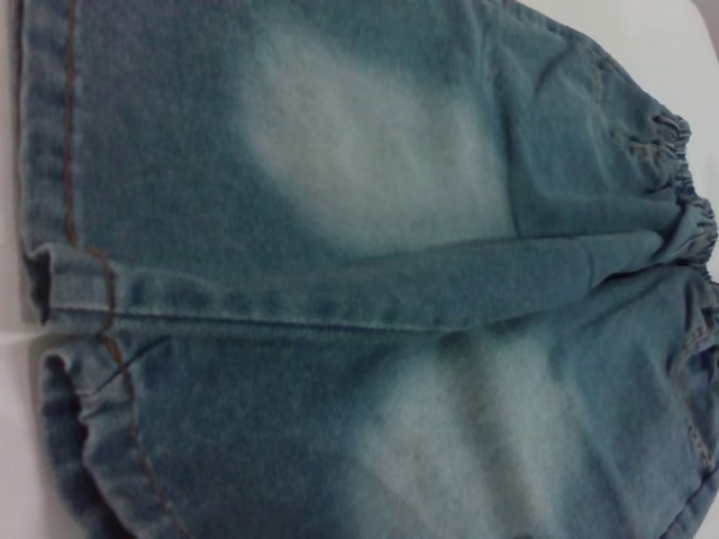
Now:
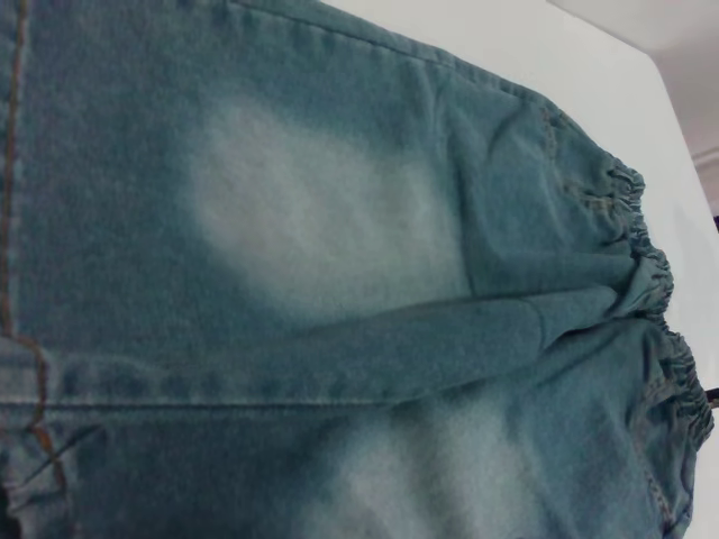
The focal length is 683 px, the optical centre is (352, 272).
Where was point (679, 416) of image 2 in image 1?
[718, 365]
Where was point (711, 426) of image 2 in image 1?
out of view
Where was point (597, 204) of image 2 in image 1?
[642, 151]
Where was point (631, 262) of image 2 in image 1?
[677, 209]
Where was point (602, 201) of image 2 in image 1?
[647, 148]
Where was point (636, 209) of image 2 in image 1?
[681, 157]
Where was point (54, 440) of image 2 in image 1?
[123, 351]
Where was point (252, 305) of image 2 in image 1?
[304, 233]
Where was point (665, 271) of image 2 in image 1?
[710, 219]
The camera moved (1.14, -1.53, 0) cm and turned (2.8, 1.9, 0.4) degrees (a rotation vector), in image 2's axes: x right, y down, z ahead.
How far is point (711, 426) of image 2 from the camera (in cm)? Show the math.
In image 1: out of view, so can't triangulate
Estimated depth ≈ 53.8 cm
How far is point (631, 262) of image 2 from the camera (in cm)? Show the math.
In image 1: (677, 209)
Lens distortion: small
Without the rotation = (677, 209) rotated by (-2.8, -1.9, -0.4) degrees = (648, 241)
Shift in y = 241 - 262 = -21 px
Pixels from centre = 241 - 272 = -31 px
Depth = (focal length * move down - pixels from centre * move ahead) / shift = (683 * (-1.53) - (-31) * 0) / (-21) = (-1044.99 - 0) / (-21) = -1044.99 / (-21) = 49.8 cm
